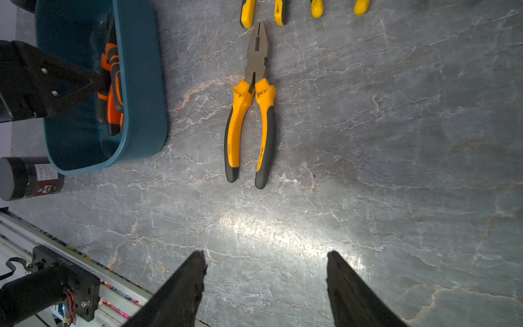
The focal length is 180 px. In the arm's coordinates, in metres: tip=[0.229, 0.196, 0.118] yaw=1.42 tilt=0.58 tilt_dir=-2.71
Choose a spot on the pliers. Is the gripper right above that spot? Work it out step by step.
Pliers: pixel (244, 90)
Spot straight below the gripper: (297, 211)
Gap right in the picture ≈ -0.055 m
Gap up in the picture ≈ 0.120 m
Picture right, in the arm's axes = (cos(yaw), sin(yaw)) = (cos(1.42), sin(1.42)) = (0.150, 0.989)
Picture up, in the arm's axes = (-sin(yaw), cos(yaw)) = (-0.989, 0.150)
Move = gap right × picture right + gap up × picture up = -0.055 × (0.150, 0.989) + 0.120 × (-0.989, 0.150) = (-0.127, -0.036) m
Target = tip + move = (0.229, 0.196) + (-0.127, -0.036) = (0.102, 0.160) m
Length of the move = √((-0.127)² + (-0.036)²) = 0.132 m
Lined up (within 0.02 m)? 0.132 ≥ 0.02, so no
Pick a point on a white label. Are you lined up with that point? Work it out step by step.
White label: pixel (46, 173)
Spot straight below the gripper: (297, 211)
Gap right in the picture ≈ -0.442 m
Gap up in the picture ≈ 0.025 m
Picture right, in the arm's axes = (cos(yaw), sin(yaw)) = (cos(1.42), sin(1.42)) = (0.150, 0.989)
Picture up, in the arm's axes = (-sin(yaw), cos(yaw)) = (-0.989, 0.150)
Move = gap right × picture right + gap up × picture up = -0.442 × (0.150, 0.989) + 0.025 × (-0.989, 0.150) = (-0.091, -0.433) m
Target = tip + move = (0.229, 0.196) + (-0.091, -0.433) = (0.138, -0.237) m
Length of the move = √((-0.091)² + (-0.433)²) = 0.442 m
Lined up (within 0.02 m)? 0.442 ≥ 0.02, so no
